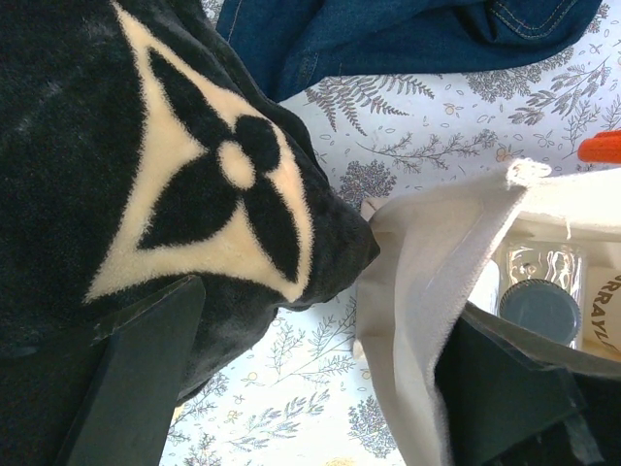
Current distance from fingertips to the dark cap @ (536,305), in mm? About 120 mm.
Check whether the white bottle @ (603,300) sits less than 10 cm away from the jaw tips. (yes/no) No.
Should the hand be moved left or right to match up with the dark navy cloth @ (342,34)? Right.
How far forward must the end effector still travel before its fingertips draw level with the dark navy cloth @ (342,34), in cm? About 20.3 cm.
